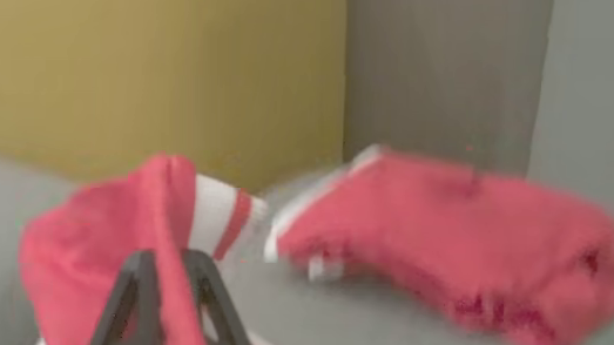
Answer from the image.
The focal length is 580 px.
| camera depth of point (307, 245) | 37 centimetres |
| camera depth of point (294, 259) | 38 centimetres |
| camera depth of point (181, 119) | 57 centimetres |
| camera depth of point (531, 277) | 33 centimetres |
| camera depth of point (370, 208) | 38 centimetres |
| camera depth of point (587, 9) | 102 centimetres |
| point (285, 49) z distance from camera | 61 centimetres |
